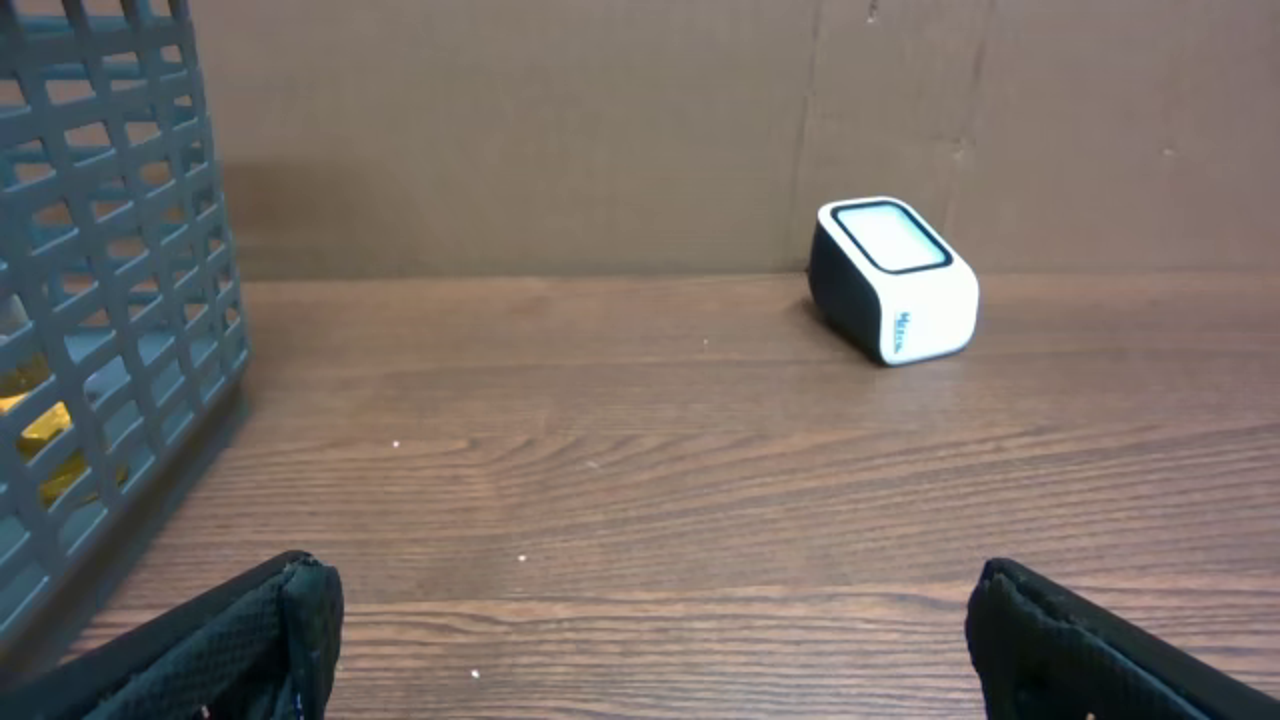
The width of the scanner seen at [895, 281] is 14.6 centimeters.
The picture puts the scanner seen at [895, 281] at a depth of 45.9 centimeters.
